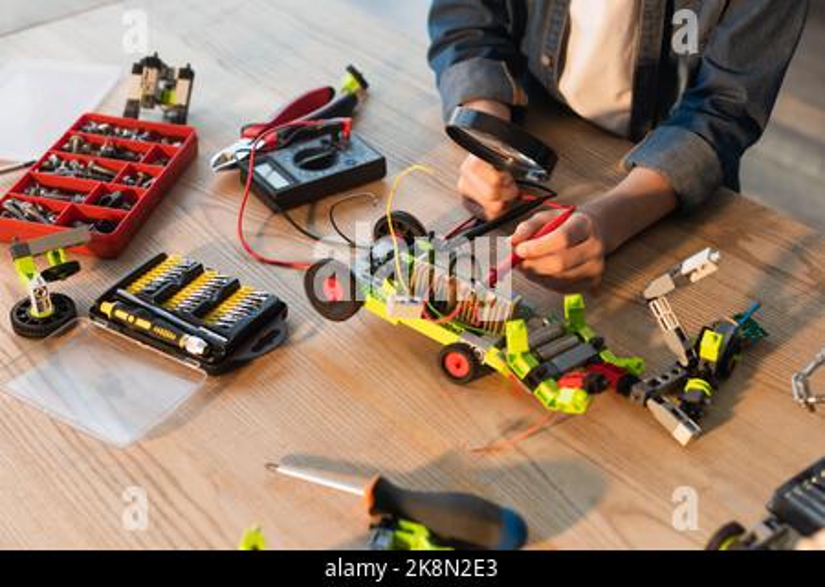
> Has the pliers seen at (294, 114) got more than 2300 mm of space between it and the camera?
No.
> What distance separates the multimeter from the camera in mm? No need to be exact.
~1279 mm.
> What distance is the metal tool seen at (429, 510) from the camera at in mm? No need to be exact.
~944 mm.
